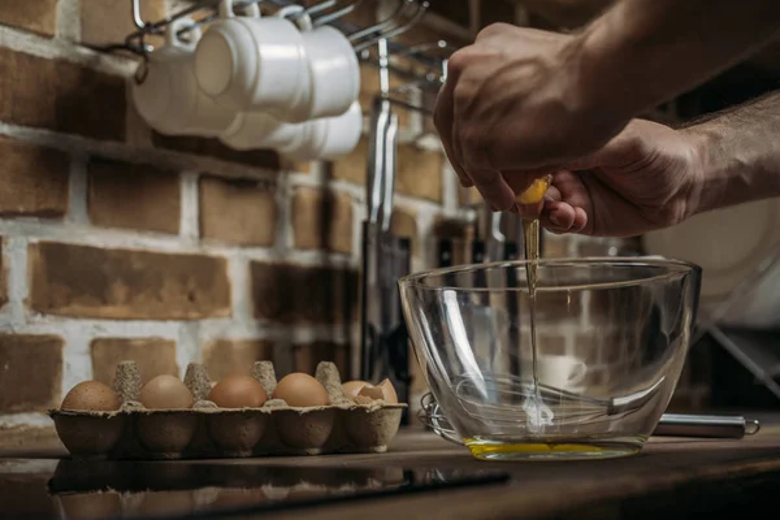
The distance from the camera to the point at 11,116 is 129.1 centimetres.
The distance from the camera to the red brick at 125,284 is 136.3 centimetres.
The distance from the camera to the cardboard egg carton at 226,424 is 112.9 centimetres.
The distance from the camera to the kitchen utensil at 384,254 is 154.2 centimetres.
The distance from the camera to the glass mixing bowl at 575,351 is 114.5 centimetres.
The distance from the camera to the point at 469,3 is 182.5 centimetres.
